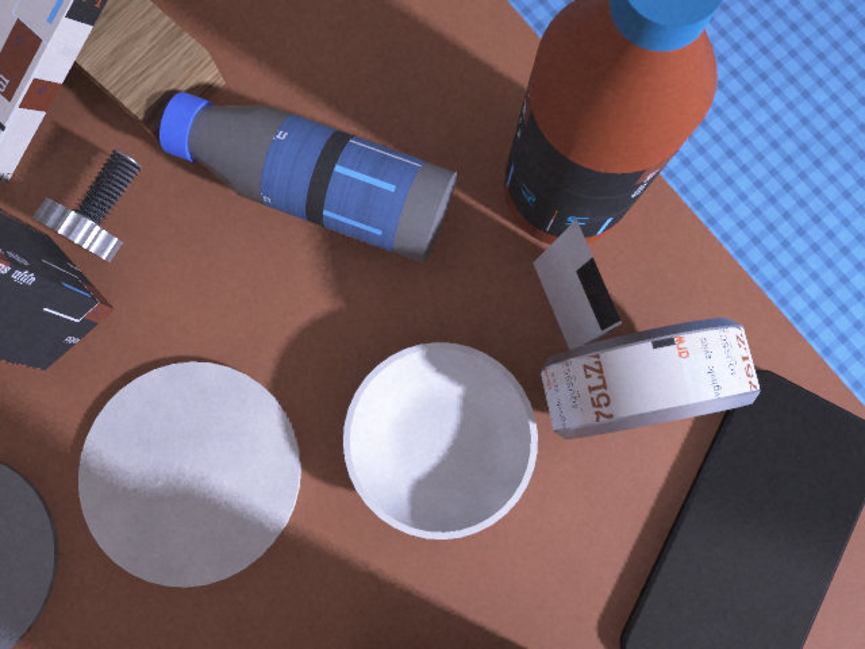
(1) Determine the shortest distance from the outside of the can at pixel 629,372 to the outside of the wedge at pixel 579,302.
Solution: 5 millimetres
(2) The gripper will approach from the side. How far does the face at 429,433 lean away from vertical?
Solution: 90 deg
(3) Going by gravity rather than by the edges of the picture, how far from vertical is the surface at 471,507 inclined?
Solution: 38 deg
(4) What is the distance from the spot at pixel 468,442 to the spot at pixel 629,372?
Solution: 99 millimetres
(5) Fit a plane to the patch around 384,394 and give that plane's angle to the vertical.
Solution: 40 deg
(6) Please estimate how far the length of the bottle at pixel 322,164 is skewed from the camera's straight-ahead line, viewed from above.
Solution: 70 deg
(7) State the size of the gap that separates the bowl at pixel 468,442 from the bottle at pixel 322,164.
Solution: 39 millimetres
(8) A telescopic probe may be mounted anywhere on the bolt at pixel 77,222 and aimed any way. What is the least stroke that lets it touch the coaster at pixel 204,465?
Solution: 55 millimetres
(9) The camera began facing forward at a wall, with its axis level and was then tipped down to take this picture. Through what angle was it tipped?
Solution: 80 deg
